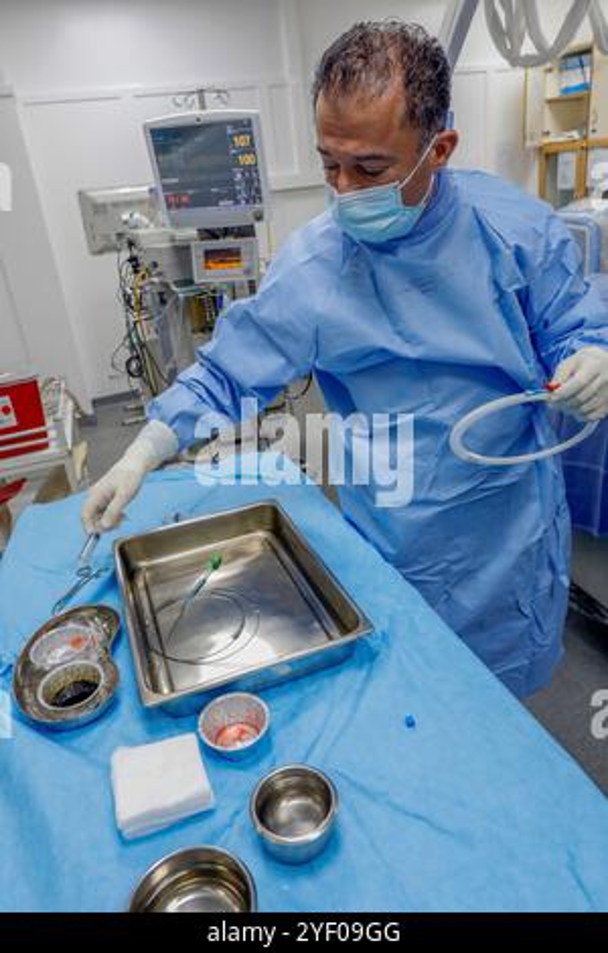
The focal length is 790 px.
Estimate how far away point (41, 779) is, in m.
0.917
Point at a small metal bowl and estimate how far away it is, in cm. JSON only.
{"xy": [197, 885], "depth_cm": 81.5}
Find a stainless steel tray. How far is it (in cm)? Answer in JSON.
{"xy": [232, 607], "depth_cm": 117.2}
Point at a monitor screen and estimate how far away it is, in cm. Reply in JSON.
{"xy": [207, 165], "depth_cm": 237.4}
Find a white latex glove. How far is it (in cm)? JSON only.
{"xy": [126, 477], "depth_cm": 119.4}
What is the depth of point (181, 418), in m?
1.212
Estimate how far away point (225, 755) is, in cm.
90.8
